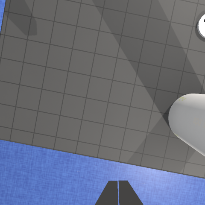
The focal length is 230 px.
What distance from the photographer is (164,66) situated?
0.248 m

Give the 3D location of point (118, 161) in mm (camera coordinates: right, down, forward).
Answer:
(18, 67, 257)

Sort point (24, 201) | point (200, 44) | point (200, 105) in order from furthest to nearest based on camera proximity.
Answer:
point (24, 201) > point (200, 44) > point (200, 105)

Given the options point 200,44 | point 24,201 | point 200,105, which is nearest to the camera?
point 200,105

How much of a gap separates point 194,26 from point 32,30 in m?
0.174

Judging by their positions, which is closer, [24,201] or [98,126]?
[98,126]

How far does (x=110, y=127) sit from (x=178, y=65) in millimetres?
100

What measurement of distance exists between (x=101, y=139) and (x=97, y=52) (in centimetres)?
9.5

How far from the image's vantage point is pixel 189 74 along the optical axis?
24.8 cm

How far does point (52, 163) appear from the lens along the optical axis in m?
1.102

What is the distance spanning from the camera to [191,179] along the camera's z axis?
109.1 centimetres

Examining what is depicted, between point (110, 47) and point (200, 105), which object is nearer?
point (200, 105)

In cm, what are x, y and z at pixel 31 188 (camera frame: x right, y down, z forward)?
(-34.3, 41.3, 111.2)

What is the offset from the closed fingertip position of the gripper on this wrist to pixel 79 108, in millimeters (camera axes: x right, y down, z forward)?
(-35, -45, 116)

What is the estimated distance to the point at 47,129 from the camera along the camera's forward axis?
0.840 feet

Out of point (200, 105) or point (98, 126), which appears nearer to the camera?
point (200, 105)

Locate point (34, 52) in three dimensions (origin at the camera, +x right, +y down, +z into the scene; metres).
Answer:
(-0.073, -0.054, 0.251)

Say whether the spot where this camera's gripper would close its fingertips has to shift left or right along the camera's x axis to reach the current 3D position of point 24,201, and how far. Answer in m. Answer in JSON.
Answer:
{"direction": "left", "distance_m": 0.386}

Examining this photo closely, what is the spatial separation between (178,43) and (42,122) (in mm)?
172

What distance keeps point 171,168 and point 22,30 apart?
224mm

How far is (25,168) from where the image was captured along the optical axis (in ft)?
3.629

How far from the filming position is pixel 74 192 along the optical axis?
110.9 centimetres

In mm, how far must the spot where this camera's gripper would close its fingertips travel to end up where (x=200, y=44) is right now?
186

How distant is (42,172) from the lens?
110.6 cm

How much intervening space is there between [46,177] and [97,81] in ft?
3.194

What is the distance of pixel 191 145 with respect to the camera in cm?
19.2
